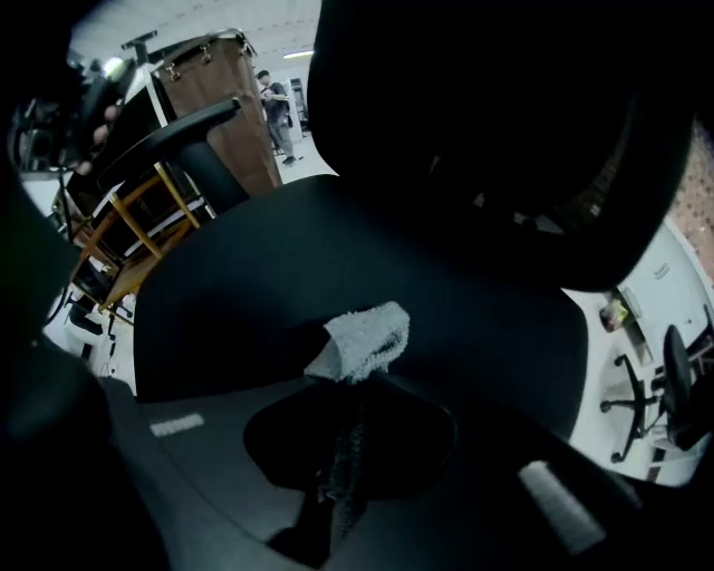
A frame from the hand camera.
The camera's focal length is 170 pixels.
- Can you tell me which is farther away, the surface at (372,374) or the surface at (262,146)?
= surface at (262,146)
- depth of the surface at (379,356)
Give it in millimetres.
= 102
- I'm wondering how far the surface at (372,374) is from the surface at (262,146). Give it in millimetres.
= 865
